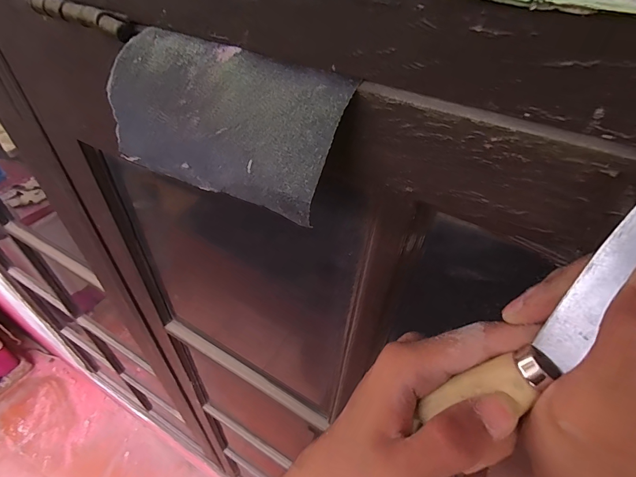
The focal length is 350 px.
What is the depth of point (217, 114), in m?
0.179
